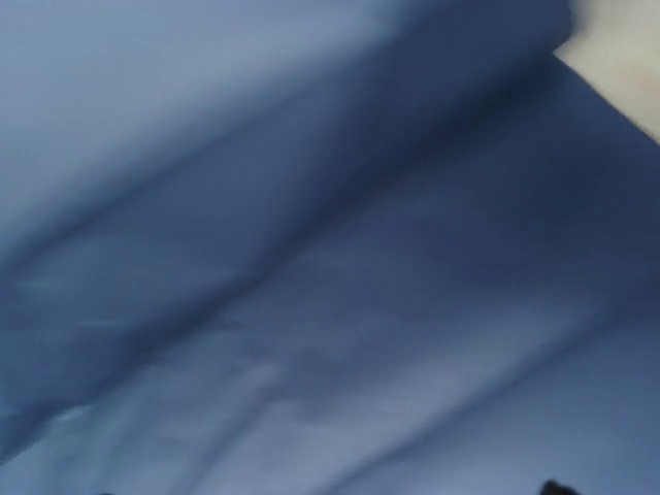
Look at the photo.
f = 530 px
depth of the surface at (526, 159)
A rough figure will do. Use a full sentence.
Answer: The surface at (526, 159) lies at roughly 11in from the camera.
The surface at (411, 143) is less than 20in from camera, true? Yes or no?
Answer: yes
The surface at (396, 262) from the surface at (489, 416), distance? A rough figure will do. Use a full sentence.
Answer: The actual distance between the surface at (396, 262) and the surface at (489, 416) is close to 4in.
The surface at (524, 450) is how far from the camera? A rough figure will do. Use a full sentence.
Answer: As far as I can tell, the surface at (524, 450) is 9in from the camera.
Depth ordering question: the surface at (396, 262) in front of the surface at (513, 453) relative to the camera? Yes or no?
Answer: no
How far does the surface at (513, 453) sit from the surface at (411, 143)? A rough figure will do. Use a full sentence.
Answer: The estimated distance from the surface at (513, 453) to the surface at (411, 143) is 7in.
